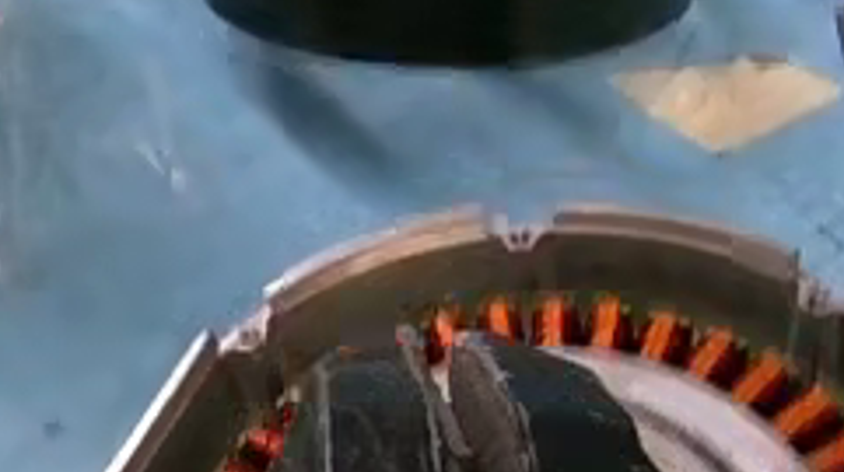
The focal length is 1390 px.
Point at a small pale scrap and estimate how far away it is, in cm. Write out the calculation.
Location: (723, 103)
Edges: (646, 114), (838, 93)
Span in pixels = sqrt((838 - 646)^2 + (114 - 93)^2) = 193 px
Actual span: about 2.9 cm
Depth = focal length * actual span / span in pixels = 1390 * 2.9 / 193 = 20.9 cm
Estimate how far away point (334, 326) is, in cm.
15.3
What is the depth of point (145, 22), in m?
0.270
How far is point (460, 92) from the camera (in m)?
0.234
